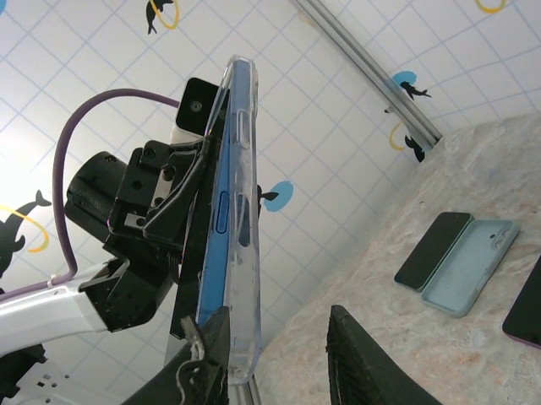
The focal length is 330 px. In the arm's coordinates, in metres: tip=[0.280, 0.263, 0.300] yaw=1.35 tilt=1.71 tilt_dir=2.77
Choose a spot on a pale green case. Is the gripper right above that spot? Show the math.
Pale green case: at (472, 266)
Going straight down, the gripper lands: below the picture
Gap right in the picture ≈ 0.080 m
Gap up in the picture ≈ 0.320 m
Picture right, in the arm's axes = (cos(yaw), sin(yaw)) = (cos(1.35), sin(1.35)) = (0.219, 0.976)
Picture up, in the arm's axes = (-sin(yaw), cos(yaw)) = (-0.976, 0.219)
Move = gap right × picture right + gap up × picture up = 0.080 × (0.219, 0.976) + 0.320 × (-0.976, 0.219) = (-0.295, 0.148) m
Goal = tip + move = (0.280, 0.263) + (-0.295, 0.148) = (-0.015, 0.411) m
Length of the move = √((-0.295)² + 0.148²) = 0.330 m
Lined up (within 0.02 m)? 0.330 ≥ 0.02, so no
